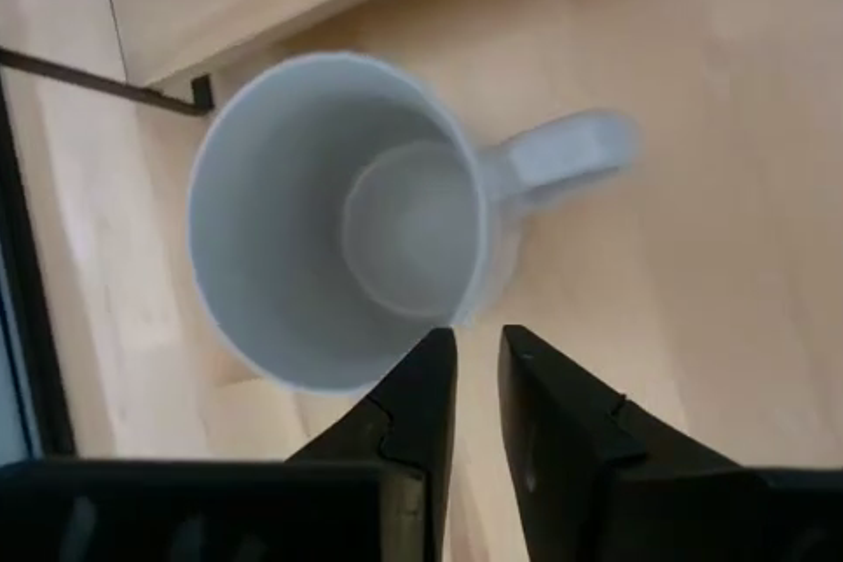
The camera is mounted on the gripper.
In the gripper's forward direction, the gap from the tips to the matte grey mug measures 6 inches.
